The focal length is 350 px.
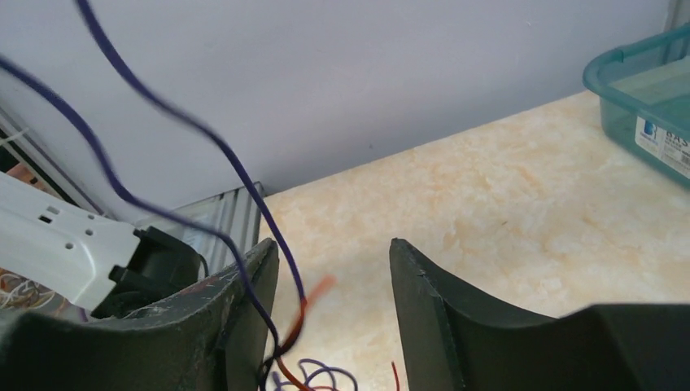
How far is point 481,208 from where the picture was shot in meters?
0.431

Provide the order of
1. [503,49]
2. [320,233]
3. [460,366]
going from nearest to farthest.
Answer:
[460,366], [320,233], [503,49]

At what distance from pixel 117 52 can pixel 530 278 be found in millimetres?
595

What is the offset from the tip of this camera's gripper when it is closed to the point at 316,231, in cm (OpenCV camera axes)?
(-3.6, 2.7, 34.5)

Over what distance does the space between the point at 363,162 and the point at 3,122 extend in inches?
21.48

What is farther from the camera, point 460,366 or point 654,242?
point 654,242

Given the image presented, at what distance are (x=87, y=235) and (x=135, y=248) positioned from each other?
38 millimetres

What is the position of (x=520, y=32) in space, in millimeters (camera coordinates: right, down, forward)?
(268, -253, 533)

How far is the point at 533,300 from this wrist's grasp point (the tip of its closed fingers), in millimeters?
261

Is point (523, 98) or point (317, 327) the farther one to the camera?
point (523, 98)

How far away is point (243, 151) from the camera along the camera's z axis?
0.601m

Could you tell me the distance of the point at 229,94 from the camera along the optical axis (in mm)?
542

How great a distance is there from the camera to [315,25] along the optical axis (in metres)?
0.498

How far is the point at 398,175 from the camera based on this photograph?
20.90 inches

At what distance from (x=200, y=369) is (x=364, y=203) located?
1.462 feet

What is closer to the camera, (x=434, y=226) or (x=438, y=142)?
(x=434, y=226)

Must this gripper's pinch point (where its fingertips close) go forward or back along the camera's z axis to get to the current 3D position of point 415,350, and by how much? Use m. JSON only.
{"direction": "back", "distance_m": 0.047}

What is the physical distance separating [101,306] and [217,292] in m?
0.274

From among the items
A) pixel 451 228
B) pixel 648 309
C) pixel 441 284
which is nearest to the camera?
pixel 648 309

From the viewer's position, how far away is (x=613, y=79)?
0.470 m

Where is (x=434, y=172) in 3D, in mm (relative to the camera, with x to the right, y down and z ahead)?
(130, -37, 511)

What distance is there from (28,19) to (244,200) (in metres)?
0.369

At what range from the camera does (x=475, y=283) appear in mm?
356

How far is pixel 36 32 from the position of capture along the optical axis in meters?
0.464

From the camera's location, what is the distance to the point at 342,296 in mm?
397

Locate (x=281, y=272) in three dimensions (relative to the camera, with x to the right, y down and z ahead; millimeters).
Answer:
(-82, 95, 451)

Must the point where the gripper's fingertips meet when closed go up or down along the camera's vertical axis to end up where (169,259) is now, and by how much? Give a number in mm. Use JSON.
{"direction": "down", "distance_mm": 36}
